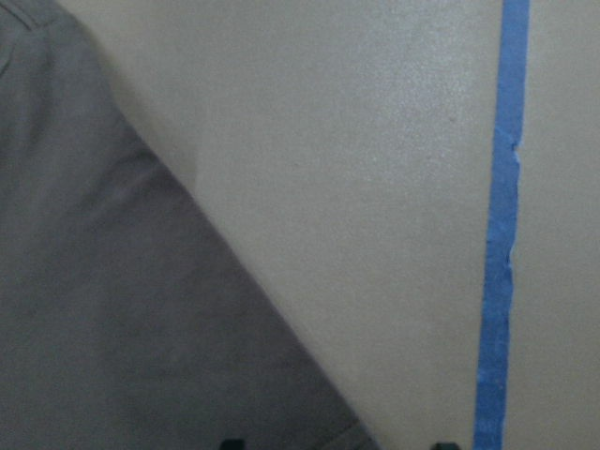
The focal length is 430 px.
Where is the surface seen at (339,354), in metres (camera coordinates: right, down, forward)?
(0.013, 0.046, 0.151)

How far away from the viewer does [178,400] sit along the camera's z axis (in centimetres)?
15.2

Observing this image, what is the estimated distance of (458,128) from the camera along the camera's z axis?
0.522ft

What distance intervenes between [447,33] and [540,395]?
0.134 m

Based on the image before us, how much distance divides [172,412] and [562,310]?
0.139 m

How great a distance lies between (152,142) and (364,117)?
8.1cm

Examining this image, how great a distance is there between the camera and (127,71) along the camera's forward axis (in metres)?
0.171

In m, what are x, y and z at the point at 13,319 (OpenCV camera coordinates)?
(-0.106, 0.035, 0.160)

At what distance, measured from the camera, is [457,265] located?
0.500 ft

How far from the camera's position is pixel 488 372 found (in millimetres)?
147

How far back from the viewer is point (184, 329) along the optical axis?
6.12 inches

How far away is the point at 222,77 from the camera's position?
0.553 ft

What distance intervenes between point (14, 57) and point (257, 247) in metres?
0.126

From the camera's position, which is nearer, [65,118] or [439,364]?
[439,364]

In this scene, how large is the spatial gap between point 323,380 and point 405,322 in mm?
34

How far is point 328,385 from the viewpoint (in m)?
0.149

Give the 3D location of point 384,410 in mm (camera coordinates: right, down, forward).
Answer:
(28, 63, 147)

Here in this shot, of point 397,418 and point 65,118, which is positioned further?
point 65,118

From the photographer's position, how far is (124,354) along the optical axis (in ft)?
0.510

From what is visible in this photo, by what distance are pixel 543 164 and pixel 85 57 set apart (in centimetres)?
17.9
